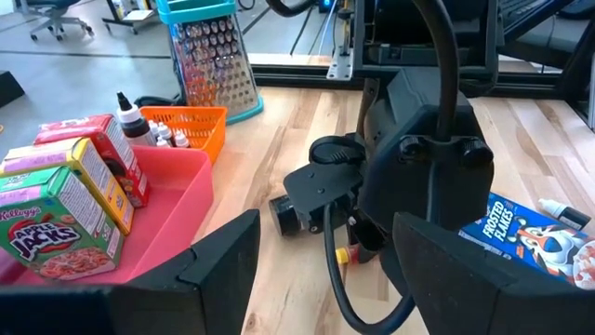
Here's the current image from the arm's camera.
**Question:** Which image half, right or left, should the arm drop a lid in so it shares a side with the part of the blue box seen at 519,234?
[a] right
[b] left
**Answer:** a

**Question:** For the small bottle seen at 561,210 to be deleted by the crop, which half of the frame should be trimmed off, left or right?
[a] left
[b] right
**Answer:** b

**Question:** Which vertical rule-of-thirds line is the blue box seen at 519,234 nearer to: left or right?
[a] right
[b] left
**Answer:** a

